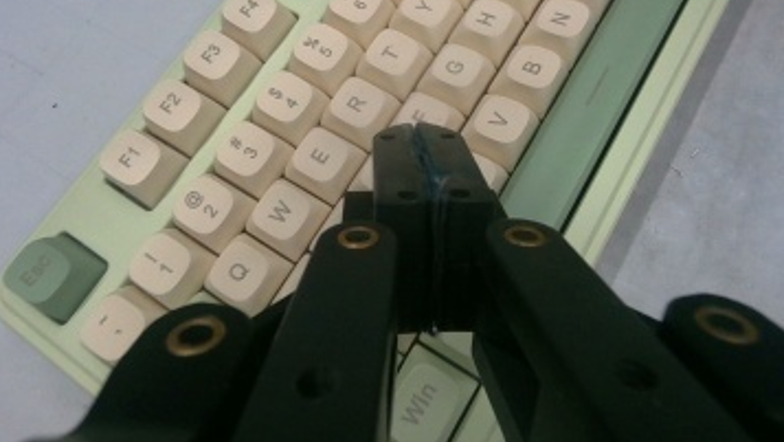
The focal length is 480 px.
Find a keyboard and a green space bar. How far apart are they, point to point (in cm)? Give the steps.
Keyboard: at (512, 36), depth ≈ 14.2 cm
Green space bar: at (541, 190), depth ≈ 12.3 cm
Difference in the image plane ≈ 4.6 cm
Depth difference = 14.2 − 12.3 = 1.9 cm
Distance = √(difference in the image plane² + depth difference²) = √(4.6² + 1.9²) = 5.0 cm
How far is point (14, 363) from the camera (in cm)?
15.8
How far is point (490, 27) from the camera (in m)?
0.140
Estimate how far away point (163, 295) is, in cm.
12.2
